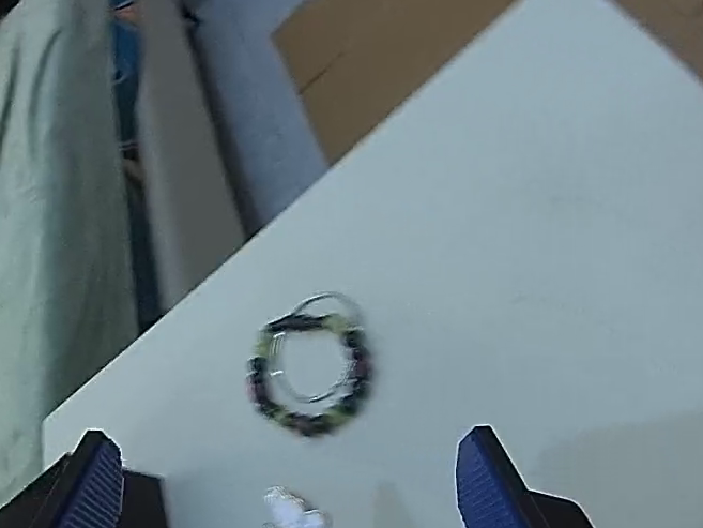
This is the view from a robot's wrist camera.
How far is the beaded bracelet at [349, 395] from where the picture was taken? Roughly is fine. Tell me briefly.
About 0.27 metres from the camera.
